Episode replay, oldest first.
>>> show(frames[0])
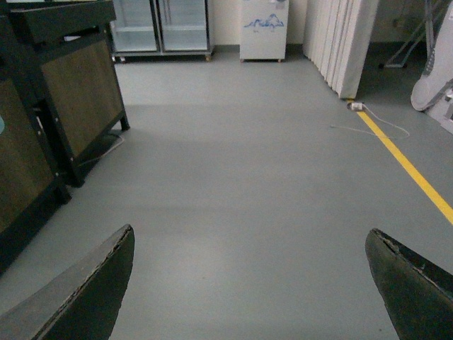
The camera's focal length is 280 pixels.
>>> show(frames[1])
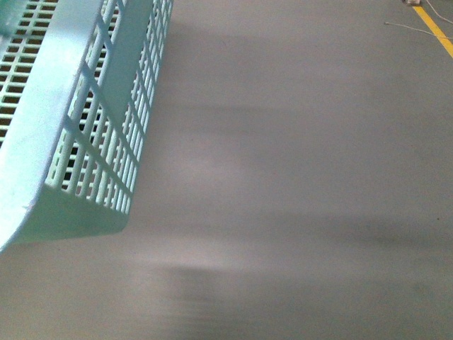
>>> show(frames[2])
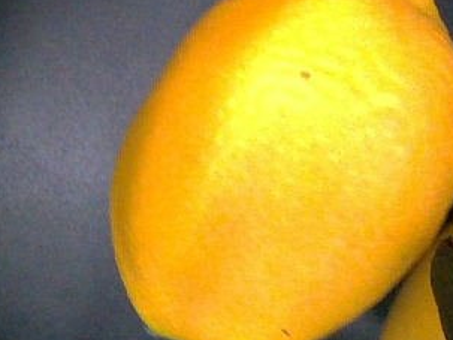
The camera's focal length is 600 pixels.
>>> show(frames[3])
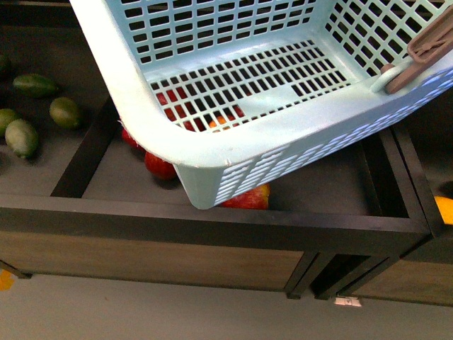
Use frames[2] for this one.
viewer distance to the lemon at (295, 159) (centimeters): 10.1
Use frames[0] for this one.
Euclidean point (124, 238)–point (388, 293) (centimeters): 8.4
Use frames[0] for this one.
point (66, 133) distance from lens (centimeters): 119.5
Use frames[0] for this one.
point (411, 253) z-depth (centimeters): 8.2
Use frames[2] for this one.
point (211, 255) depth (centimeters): 10.7
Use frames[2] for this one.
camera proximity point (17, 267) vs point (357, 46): point (357, 46)
